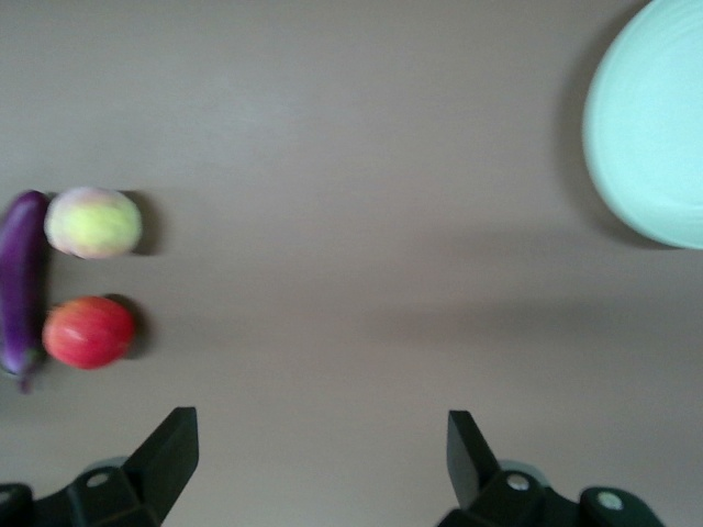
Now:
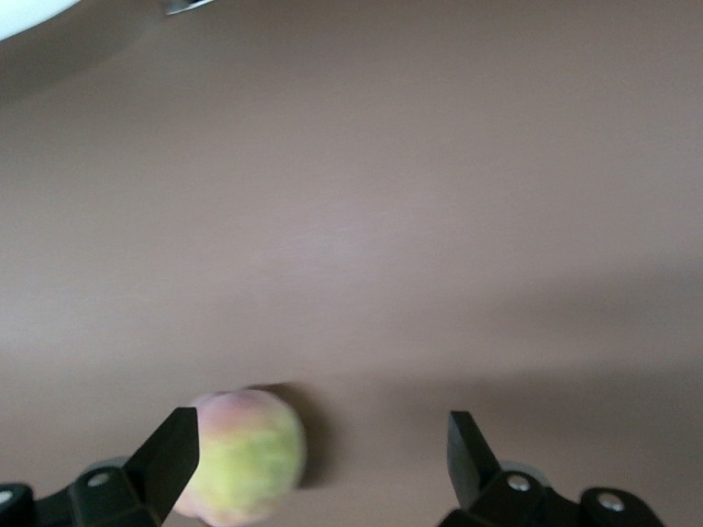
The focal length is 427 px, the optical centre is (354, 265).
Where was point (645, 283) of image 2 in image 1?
[339, 152]
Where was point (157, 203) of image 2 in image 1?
[44, 52]
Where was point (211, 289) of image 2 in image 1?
[86, 123]
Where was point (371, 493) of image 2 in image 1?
[184, 260]
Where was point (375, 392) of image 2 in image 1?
[189, 200]
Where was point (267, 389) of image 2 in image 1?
[119, 191]
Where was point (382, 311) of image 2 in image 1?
[196, 151]
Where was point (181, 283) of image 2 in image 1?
[64, 116]
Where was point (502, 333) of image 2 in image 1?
[262, 172]
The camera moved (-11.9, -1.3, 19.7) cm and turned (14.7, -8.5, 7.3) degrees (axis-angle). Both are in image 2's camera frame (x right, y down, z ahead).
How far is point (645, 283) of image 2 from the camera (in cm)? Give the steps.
In image 1: (339, 152)
Lens distortion: small
Without the rotation = (339, 152) rotated by (-14.7, 8.5, -7.3) degrees = (395, 262)
Shift in x = 395 - 645 = -250 px
Pixels from centre = 395 - 354 = 41 px
Depth = (focal length * move right - pixels from centre * move ahead) / shift = (427 * (-11.9) - 41 * 19.7) / (-250) = (-5081.3 - 807.7) / (-250) = -5889 / (-250) = 23.6 cm
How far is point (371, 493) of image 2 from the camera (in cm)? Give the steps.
In image 1: (184, 260)
Lens distortion: small
Without the rotation = (184, 260) rotated by (-14.7, 8.5, -7.3) degrees = (257, 387)
Shift in x = 257 - 371 = -114 px
Pixels from centre = 257 - 354 = -97 px
Depth = (focal length * move right - pixels from centre * move ahead) / shift = (427 * (-11.9) - (-97) * 19.7) / (-114) = (-5081.3 - (-1910.9)) / (-114) = -3170.4 / (-114) = 27.8 cm
